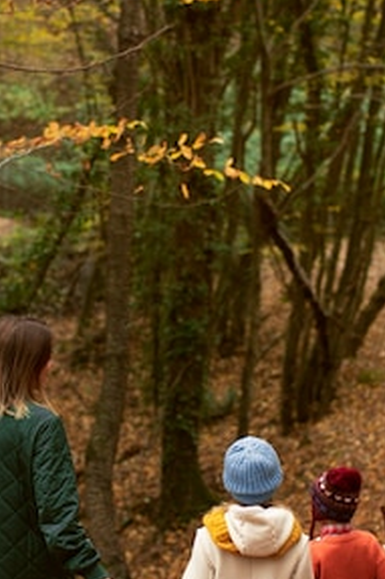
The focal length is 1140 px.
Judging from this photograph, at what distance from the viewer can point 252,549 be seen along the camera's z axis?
12.8ft

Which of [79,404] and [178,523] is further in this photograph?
[79,404]

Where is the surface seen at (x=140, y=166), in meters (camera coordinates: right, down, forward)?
(-0.59, -1.38, 12.79)

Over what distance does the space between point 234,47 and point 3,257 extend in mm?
7061

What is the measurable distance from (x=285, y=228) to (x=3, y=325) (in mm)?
10654

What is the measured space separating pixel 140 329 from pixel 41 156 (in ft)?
19.8

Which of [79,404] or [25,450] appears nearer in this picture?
[25,450]

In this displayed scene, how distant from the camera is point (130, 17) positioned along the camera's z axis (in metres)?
9.11

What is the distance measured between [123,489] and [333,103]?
5275 mm

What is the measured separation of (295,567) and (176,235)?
7.70 m

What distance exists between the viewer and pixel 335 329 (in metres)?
13.7

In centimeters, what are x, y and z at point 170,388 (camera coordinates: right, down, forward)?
(-23, 102, 1176)

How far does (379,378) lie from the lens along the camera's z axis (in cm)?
1453

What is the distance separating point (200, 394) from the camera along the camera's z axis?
467 inches

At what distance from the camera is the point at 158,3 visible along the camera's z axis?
12021 mm

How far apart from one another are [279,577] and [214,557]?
24 centimetres

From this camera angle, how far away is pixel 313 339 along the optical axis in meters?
14.8

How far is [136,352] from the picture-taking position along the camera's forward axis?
1622 cm

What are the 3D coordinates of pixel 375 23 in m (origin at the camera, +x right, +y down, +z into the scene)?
(2.18, -3.16, 13.65)

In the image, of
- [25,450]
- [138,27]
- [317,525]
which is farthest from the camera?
[138,27]

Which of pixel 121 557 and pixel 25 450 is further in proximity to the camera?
pixel 121 557

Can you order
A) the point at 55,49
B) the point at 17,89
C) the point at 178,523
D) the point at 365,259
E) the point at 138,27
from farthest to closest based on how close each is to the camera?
the point at 17,89 → the point at 55,49 → the point at 365,259 → the point at 178,523 → the point at 138,27

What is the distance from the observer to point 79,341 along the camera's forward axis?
17.5 metres
